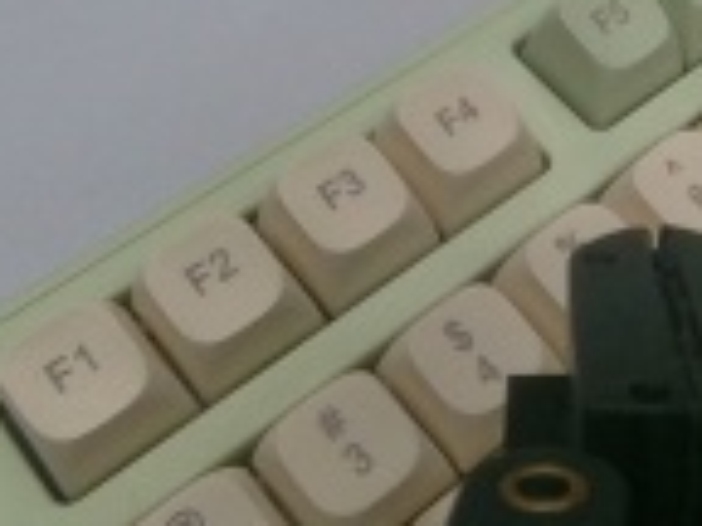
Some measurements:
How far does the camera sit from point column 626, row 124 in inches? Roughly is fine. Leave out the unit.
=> 6
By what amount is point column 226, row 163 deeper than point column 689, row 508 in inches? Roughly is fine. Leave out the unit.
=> 5
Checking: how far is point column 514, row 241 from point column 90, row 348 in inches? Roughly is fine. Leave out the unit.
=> 2
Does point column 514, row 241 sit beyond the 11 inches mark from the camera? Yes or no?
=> no
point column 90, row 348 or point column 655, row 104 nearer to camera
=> point column 90, row 348
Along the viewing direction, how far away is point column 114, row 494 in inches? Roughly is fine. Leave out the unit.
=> 5
